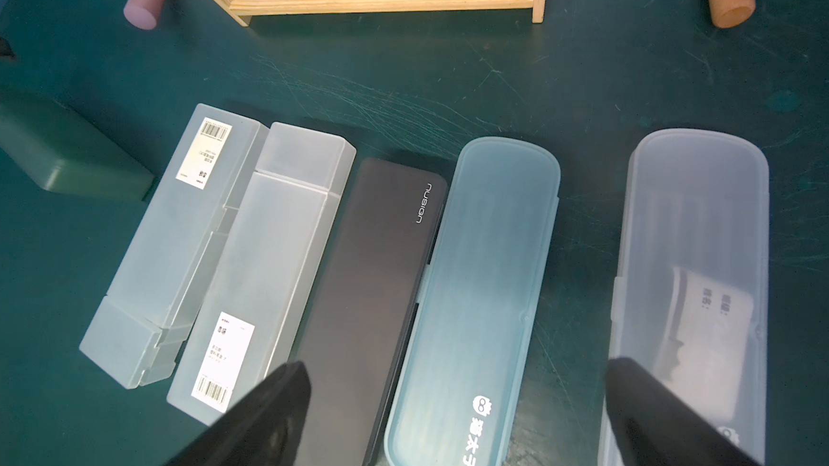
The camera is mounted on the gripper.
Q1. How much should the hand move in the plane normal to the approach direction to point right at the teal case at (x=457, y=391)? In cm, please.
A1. right: 0.4 cm, down: 10.2 cm

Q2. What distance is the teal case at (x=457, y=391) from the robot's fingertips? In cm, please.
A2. 12.4 cm

